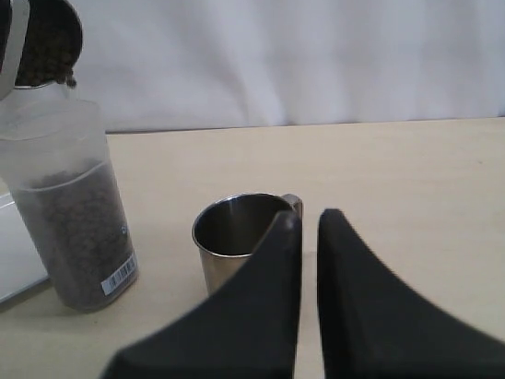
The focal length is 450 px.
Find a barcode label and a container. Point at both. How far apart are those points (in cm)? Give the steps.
Barcode label: pixel (125, 270), depth ≈ 41.5 cm
Container: pixel (56, 169), depth ≈ 34.6 cm
Gap in the image plane ≈ 10.0 cm
Depth gap = 41.5 - 34.6 = 6.9 cm
Total distance = sqrt(gap in the image plane^2 + depth gap^2) = sqrt(10.0^2 + 6.9^2) = 12.1 cm
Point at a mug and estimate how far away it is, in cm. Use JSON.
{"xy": [232, 226], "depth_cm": 39.8}
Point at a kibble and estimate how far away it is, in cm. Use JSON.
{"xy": [72, 213], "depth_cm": 36.4}
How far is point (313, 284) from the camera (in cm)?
40.8
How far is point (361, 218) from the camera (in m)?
0.480
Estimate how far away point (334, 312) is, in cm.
7.9
